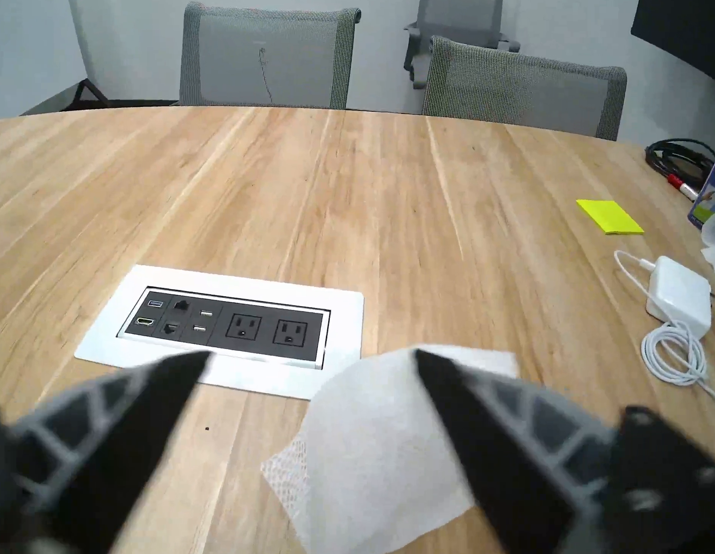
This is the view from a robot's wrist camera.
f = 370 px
(1) Is pixel [28, 53] farther from the camera than pixel [243, 155], or is it the other way around?
Solution: pixel [28, 53]
(2) Which sits in front relative to the camera, pixel [447, 129] or pixel [237, 43]?
Solution: pixel [447, 129]
(3) Given pixel [154, 36] and pixel [454, 299], return the one farther from the camera.
Solution: pixel [154, 36]
(4) Distance of pixel [436, 19] from the lens?
Solution: roughly 1850 mm
